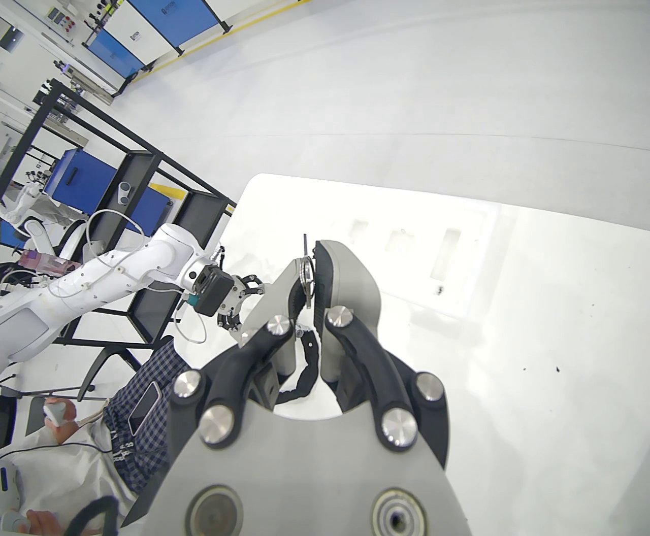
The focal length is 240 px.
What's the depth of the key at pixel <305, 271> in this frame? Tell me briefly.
0.114m.
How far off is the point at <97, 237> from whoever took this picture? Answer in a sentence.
It's roughly 0.950m from the lens.
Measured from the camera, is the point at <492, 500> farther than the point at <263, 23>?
No
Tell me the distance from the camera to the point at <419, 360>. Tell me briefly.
0.409m or so.
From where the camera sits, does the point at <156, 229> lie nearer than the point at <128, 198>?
No
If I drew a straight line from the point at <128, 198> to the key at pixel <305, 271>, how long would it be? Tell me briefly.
About 1.134m apart.
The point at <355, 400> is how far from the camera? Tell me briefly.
0.075m from the camera.
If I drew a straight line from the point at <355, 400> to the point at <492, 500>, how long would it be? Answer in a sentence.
I'd say 0.445m.
